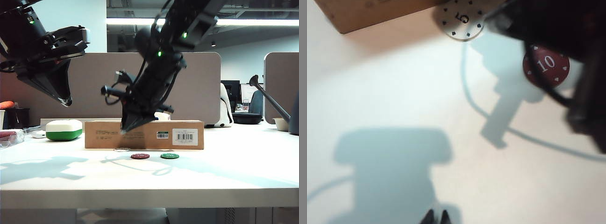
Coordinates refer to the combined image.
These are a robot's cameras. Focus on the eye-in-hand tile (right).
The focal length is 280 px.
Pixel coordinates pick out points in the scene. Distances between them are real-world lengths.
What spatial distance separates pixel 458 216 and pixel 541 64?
13.9 cm

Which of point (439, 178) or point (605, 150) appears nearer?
point (605, 150)

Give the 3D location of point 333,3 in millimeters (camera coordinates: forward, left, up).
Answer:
(201, 88, 77)

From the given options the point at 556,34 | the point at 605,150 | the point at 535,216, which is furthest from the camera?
the point at 535,216

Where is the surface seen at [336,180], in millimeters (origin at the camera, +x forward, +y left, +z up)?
(212, 90, -51)

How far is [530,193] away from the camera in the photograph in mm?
213

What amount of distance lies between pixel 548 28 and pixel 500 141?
0.102 m

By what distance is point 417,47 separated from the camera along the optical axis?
9.23 inches

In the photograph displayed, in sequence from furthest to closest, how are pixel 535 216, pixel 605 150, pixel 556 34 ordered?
pixel 535 216 → pixel 556 34 → pixel 605 150

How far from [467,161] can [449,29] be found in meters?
0.113

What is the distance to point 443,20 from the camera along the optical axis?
0.786 ft

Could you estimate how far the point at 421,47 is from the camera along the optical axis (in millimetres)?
235

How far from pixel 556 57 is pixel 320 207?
0.720ft

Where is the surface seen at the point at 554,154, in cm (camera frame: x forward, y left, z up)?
(21.9, -7.7, -3.4)

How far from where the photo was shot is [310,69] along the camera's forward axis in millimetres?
229

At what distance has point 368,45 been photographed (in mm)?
234

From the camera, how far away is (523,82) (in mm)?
230

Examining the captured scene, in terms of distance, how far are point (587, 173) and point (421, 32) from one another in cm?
17.6

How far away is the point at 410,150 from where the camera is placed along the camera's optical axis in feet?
0.713

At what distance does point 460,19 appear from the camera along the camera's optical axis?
0.788 feet

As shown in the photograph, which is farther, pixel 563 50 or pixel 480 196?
pixel 480 196

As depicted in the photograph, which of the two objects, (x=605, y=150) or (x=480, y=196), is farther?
(x=480, y=196)
